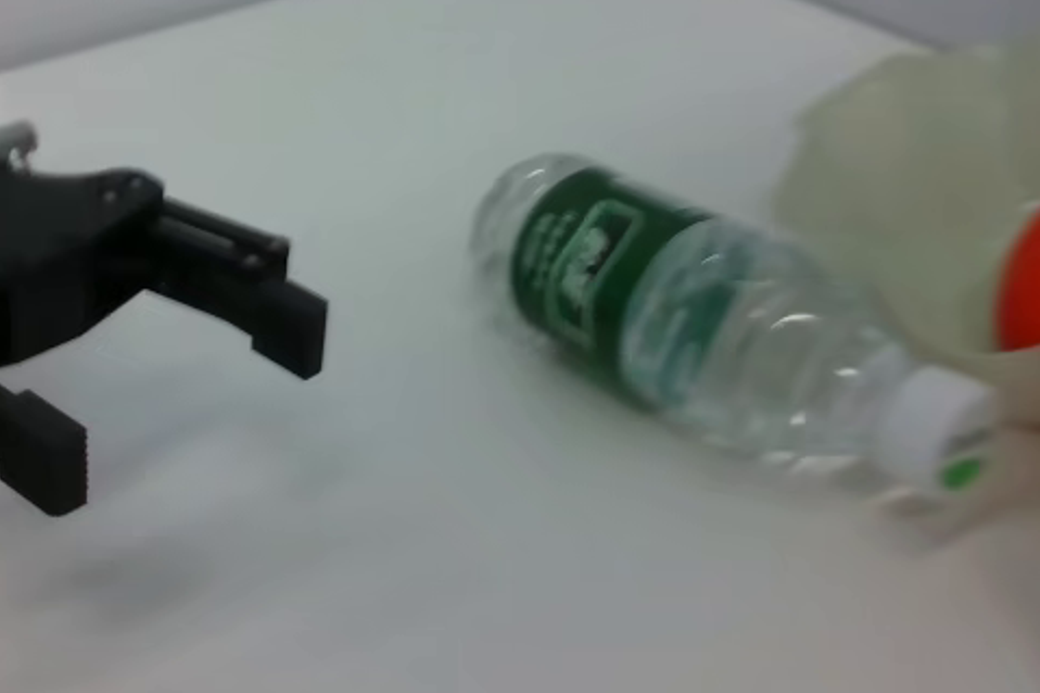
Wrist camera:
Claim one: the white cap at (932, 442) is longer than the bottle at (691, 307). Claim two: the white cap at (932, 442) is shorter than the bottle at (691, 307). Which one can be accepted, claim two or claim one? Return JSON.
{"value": "claim two"}
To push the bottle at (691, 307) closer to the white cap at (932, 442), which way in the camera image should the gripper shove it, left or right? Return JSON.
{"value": "right"}
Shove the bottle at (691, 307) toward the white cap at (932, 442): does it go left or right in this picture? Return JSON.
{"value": "right"}
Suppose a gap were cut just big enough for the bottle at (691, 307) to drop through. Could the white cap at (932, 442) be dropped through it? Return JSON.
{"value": "yes"}
